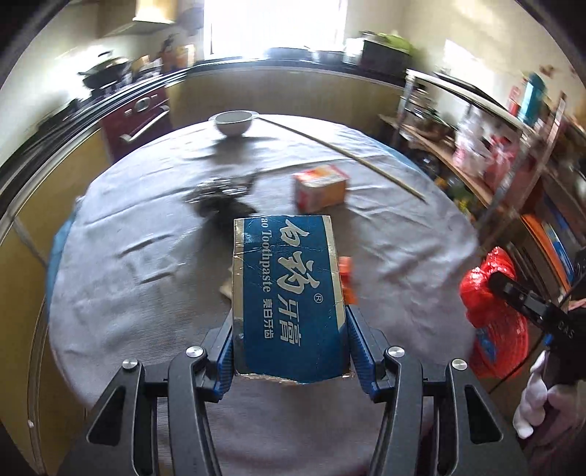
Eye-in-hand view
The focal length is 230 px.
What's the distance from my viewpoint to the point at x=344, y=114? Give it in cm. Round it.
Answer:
~136 centimetres
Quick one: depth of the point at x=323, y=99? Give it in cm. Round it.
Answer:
~127 centimetres
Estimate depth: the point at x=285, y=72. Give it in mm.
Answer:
~1119 millimetres
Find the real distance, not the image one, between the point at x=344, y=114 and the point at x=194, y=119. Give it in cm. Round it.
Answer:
~106 centimetres
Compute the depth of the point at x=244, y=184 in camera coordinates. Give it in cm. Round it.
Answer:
~30 centimetres
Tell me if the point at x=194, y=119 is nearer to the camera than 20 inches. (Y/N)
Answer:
N
